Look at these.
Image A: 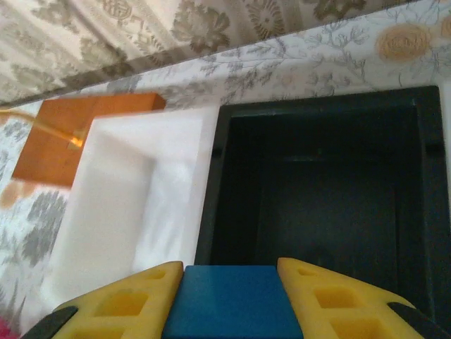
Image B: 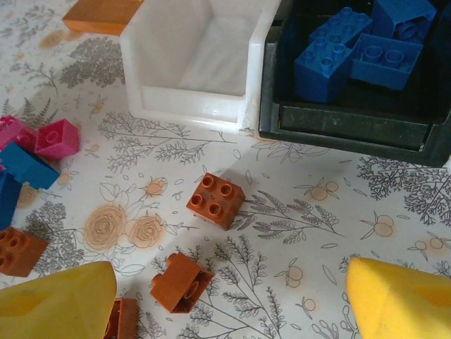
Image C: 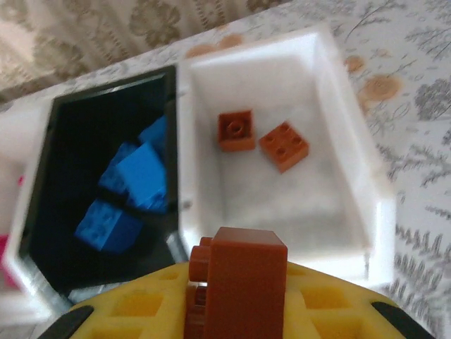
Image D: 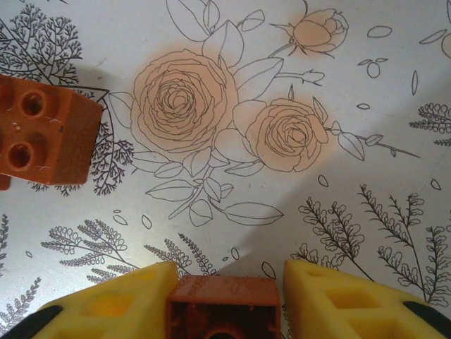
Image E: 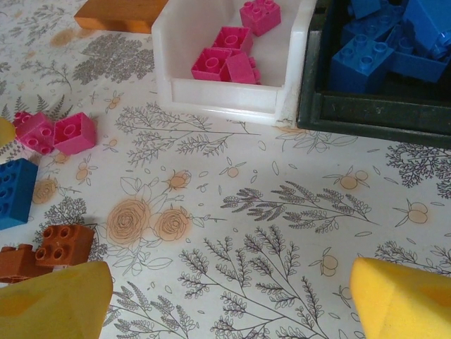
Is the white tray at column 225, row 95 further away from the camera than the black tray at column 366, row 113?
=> Yes.
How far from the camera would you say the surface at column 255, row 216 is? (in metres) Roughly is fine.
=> 0.21 m.
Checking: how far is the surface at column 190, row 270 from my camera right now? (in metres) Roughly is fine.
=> 0.20 m.
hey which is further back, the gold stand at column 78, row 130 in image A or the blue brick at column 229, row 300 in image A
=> The gold stand.
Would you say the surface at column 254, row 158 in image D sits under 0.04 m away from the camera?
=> No.
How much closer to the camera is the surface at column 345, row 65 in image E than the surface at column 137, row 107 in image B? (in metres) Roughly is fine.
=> 0.04 m.
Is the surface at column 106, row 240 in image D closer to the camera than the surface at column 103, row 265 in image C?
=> Yes.
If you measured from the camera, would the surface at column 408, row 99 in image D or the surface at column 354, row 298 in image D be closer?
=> The surface at column 354, row 298 in image D.
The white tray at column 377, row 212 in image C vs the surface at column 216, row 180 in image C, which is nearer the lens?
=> The white tray at column 377, row 212 in image C.
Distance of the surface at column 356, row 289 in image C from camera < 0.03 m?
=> No.
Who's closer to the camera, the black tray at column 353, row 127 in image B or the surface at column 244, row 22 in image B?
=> The black tray at column 353, row 127 in image B.
